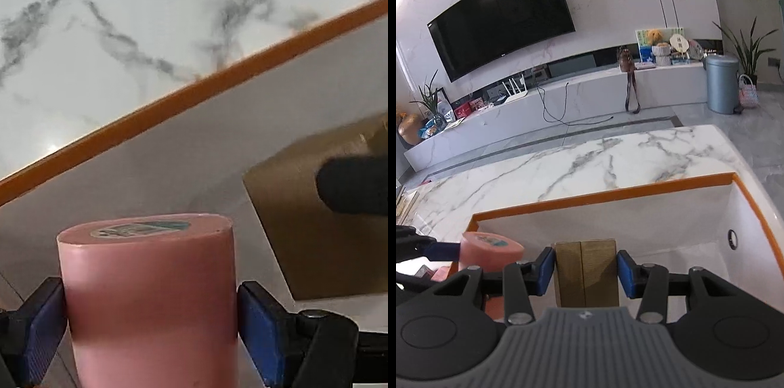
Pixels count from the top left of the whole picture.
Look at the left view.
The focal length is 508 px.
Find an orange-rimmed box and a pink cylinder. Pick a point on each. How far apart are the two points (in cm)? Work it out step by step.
Orange-rimmed box: at (201, 98), depth ≈ 21.4 cm
Pink cylinder: at (147, 315), depth ≈ 12.5 cm
Offset across the image ≈ 7.1 cm
Depth offset = 21.4 − 12.5 = 8.9 cm
Straight-line distance = √(offset across the image² + depth offset²) = √(7.1² + 8.9²) = 11.4 cm
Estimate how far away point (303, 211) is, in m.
0.181
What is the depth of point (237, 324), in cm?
13.4
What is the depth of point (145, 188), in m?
0.238
